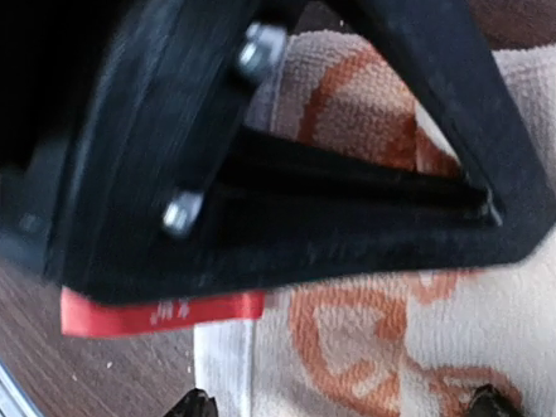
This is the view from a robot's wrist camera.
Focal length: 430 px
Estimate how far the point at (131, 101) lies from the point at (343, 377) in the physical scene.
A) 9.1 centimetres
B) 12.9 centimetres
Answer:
A) 9.1 centimetres
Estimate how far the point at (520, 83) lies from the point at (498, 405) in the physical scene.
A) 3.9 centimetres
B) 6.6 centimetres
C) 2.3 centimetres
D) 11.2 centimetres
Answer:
B) 6.6 centimetres
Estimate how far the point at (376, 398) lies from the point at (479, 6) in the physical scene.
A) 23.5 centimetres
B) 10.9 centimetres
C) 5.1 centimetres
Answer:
B) 10.9 centimetres
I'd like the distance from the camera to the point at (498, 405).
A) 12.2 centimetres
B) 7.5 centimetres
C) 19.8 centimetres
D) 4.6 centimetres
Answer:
B) 7.5 centimetres
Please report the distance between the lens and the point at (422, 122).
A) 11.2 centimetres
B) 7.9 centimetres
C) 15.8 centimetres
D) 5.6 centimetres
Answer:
B) 7.9 centimetres
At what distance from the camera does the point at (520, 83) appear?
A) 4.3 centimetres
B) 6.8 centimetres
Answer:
B) 6.8 centimetres
